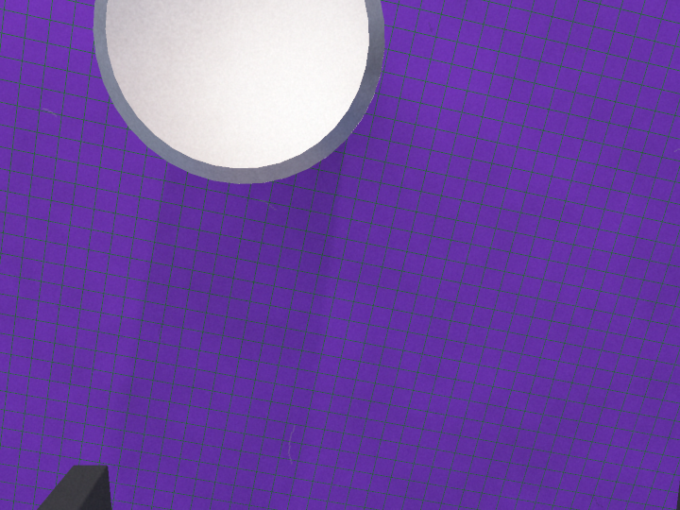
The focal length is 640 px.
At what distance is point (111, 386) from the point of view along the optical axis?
0.29 meters

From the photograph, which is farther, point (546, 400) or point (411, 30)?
point (546, 400)

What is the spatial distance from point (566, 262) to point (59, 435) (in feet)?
0.79

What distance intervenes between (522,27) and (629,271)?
0.381 ft

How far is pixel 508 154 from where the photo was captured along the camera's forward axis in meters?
0.27

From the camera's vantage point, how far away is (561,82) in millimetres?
266

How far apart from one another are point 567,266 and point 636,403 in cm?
7.6

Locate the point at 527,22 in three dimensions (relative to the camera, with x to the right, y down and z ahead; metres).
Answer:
(0.076, -0.095, 0.260)

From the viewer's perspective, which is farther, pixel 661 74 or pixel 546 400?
pixel 546 400

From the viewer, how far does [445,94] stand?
0.27 m

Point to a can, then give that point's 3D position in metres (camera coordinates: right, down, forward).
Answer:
[240,79], at (-0.022, -0.039, 0.143)

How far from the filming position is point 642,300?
0.942ft

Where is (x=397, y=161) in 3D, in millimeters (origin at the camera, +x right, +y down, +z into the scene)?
(24, -39, 270)

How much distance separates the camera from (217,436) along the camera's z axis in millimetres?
293

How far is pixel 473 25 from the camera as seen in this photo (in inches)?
10.22

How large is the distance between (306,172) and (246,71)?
0.13m

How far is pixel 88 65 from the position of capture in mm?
257
